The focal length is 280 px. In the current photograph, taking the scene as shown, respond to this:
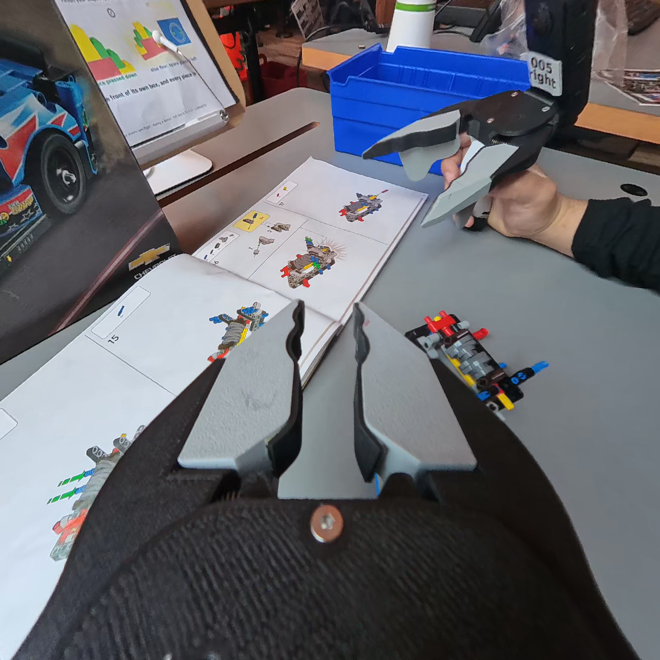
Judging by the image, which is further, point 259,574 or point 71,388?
point 71,388

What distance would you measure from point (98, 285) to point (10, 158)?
105mm

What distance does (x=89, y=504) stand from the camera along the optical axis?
17.5cm

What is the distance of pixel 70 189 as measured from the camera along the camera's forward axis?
0.21 metres

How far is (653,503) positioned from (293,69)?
2850 mm

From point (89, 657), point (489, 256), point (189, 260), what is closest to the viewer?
point (89, 657)

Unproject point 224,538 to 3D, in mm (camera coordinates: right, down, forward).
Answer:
(-18, 36, 48)

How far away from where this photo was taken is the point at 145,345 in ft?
0.78

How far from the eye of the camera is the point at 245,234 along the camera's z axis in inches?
12.97

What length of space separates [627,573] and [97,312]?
17.35 inches

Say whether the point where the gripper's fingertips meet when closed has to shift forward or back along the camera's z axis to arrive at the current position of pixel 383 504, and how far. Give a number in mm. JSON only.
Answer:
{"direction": "back", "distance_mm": 100}

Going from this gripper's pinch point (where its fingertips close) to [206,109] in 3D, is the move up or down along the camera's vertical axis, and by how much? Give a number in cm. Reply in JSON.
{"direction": "up", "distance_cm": 26.6}

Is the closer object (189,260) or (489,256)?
(189,260)

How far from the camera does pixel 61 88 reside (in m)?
0.18

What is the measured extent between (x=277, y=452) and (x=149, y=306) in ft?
0.81

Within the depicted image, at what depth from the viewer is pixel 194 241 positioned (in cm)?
32.7

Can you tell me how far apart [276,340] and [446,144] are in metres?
0.31

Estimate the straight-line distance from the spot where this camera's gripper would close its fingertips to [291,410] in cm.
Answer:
8.6

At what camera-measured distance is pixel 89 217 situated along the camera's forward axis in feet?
0.74

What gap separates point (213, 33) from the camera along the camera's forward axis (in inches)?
14.25

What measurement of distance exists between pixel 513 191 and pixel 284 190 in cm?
27.6

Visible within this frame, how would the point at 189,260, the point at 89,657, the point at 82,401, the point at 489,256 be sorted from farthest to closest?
1. the point at 489,256
2. the point at 189,260
3. the point at 82,401
4. the point at 89,657

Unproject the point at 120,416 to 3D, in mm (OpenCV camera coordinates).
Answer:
(-156, 64, 206)

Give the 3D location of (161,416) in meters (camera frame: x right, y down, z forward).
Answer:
(-0.045, 0.023, 0.074)

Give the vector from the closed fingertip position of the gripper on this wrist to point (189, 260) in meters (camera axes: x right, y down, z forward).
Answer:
(-0.145, -0.057, 0.134)

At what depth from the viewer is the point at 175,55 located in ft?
1.07

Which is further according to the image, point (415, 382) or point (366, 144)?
point (366, 144)
